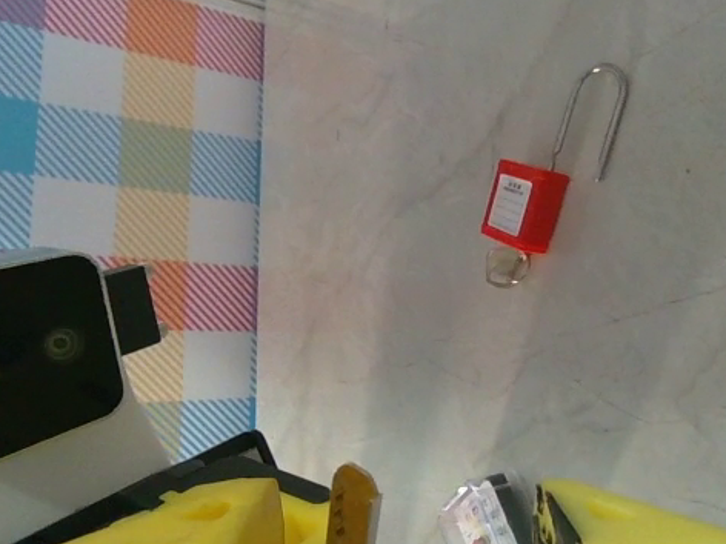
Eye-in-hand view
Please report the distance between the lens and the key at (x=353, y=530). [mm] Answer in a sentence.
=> From the viewpoint of this photo, the key at (x=353, y=530) is 85 millimetres away.
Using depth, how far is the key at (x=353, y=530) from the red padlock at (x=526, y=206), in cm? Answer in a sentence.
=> distance from the key at (x=353, y=530) to the red padlock at (x=526, y=206) is roughly 26.2 centimetres
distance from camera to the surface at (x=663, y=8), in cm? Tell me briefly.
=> The surface at (x=663, y=8) is at a depth of 27.7 centimetres.
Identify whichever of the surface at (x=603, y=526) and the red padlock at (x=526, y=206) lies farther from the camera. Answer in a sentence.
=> Comparing the red padlock at (x=526, y=206) and the surface at (x=603, y=526), the more distant object is the red padlock at (x=526, y=206).
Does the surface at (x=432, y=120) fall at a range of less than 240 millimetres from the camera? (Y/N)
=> N
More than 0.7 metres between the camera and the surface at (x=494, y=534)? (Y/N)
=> N
